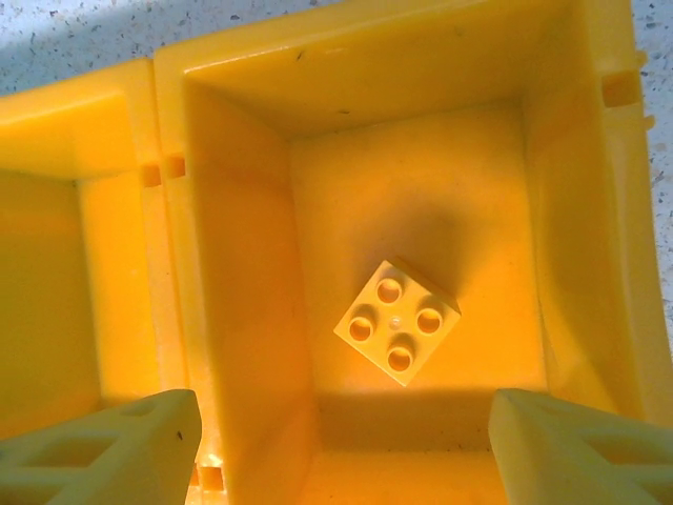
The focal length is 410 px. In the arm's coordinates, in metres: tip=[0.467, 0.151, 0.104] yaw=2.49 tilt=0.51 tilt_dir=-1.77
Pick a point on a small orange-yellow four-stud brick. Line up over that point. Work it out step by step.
Small orange-yellow four-stud brick: at (398, 322)
Going straight down, the gripper lands at: (378, 357)
Offset right in the picture ~ 0.007 m
Offset up in the picture ~ 0.011 m
Picture right, in the arm's axes = (cos(yaw), sin(yaw)) = (cos(2.49), sin(2.49)) = (-0.795, 0.606)
Picture up, in the arm's axes = (-sin(yaw), cos(yaw)) = (-0.606, -0.795)
Move = offset right * picture right + offset up * picture up = 0.007 * (-0.795, 0.606) + 0.011 * (-0.606, -0.795) = (-0.012, -0.005) m
Target = tip + move = (0.467, 0.151) + (-0.012, -0.005) = (0.455, 0.146) m
Length of the move = sqrt((-0.012)**2 + (-0.005)**2) = 0.013 m
Already lined up (within 0.02 m)? 0.013 < 0.02, so yes
